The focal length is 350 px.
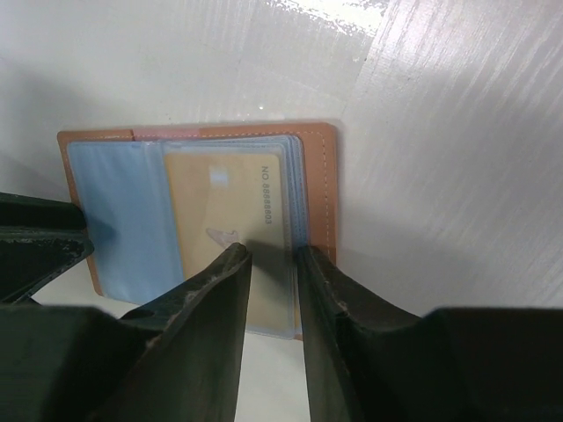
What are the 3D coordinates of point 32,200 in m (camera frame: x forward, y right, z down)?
(0.183, -0.132, -0.004)

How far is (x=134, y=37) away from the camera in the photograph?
0.156 m

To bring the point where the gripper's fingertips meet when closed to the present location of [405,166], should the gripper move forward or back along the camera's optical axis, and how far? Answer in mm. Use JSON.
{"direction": "back", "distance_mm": 21}

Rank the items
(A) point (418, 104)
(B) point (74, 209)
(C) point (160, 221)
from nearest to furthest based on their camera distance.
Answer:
(A) point (418, 104) → (C) point (160, 221) → (B) point (74, 209)

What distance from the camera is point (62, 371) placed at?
0.029 m

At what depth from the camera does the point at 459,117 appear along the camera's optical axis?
11.7 cm

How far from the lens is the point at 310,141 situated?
137 mm

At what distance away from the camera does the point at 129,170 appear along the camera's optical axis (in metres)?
0.175

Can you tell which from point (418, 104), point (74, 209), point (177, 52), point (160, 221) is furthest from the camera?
point (74, 209)

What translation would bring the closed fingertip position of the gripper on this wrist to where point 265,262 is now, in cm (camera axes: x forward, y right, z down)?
(0.8, -0.4, 0.6)

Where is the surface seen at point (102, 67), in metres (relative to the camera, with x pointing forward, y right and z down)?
(0.168, -0.087, -0.069)

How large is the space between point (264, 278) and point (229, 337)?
0.072 m

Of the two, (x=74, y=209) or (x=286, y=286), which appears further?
(x=74, y=209)

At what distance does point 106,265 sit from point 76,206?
3.9 centimetres

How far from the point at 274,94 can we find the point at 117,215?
0.110 m

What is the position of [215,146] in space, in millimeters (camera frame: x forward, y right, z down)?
(155, -28, -28)

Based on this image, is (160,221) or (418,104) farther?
(160,221)

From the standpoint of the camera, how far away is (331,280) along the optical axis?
0.324ft

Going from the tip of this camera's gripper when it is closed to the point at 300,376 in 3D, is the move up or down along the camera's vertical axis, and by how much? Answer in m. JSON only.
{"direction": "down", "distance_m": 0.069}

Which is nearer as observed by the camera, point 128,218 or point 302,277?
point 302,277

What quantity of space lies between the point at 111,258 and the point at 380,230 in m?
0.153

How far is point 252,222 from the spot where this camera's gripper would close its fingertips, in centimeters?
1.6

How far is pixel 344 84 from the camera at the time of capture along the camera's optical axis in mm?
128

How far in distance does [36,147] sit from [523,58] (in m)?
0.242

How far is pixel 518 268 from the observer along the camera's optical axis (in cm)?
12.3

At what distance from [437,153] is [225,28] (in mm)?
96

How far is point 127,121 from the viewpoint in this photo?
0.564 ft
